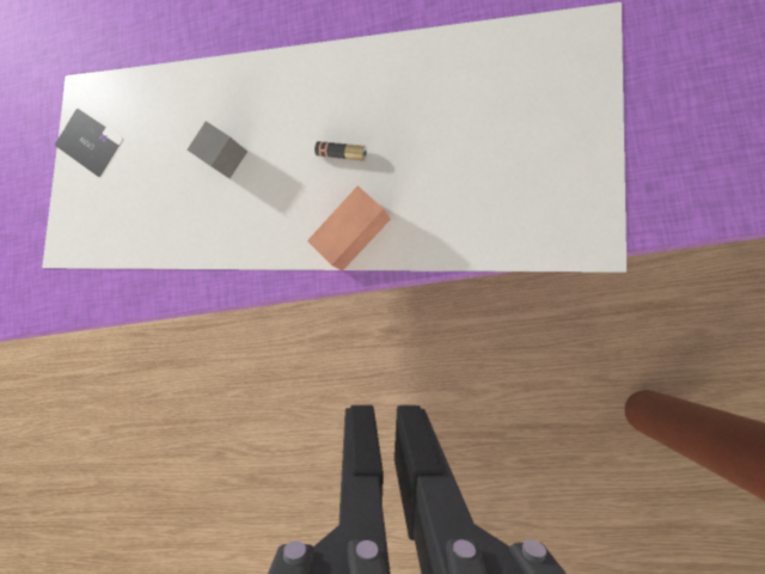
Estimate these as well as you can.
Prompt: Give the two-axis move, ignoring depth, that centers the gripper on the battery at (341,151).
(A) left: 0.5 inches and up: 4.4 inches
(B) left: 0.5 inches and down: 4.4 inches
Response: A

Prompt: on the wrist cam picture how far up or down is the block at (216,150) from where the fingers aim
(A) down: 4.5 inches
(B) up: 4.5 inches
Response: B

Prompt: Relative to my gripper, is the block at (216,150) on the left or the right?
(A) right
(B) left
Response: B

Prompt: left/right + up/down from the gripper's centerline to the block at (349,229)
(A) left: 0.3 inches and up: 1.7 inches
(B) left: 0.3 inches and down: 1.7 inches
Response: A

Prompt: Is the block at (349,229) still farther away than 20 inches along the line the tool tip is pointing?
(A) Yes
(B) No
Response: B

